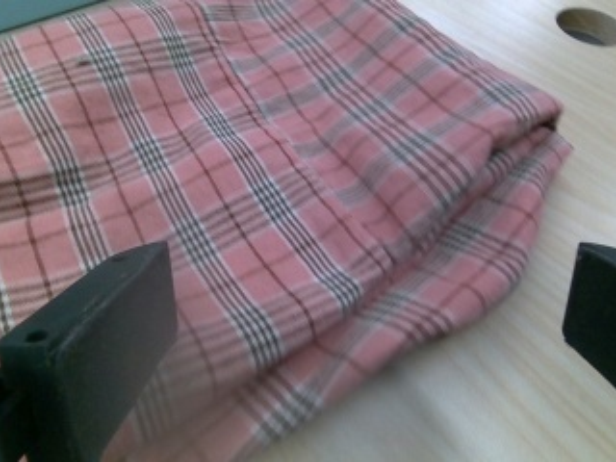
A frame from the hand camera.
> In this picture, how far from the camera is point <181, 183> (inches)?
Approx. 6.5in.
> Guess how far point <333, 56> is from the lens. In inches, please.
Approx. 8.2in.
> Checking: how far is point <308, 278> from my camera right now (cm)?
Approx. 14.4cm.
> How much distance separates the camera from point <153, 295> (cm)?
Approx. 8.3cm.
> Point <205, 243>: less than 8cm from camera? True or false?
False.
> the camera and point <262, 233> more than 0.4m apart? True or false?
False.
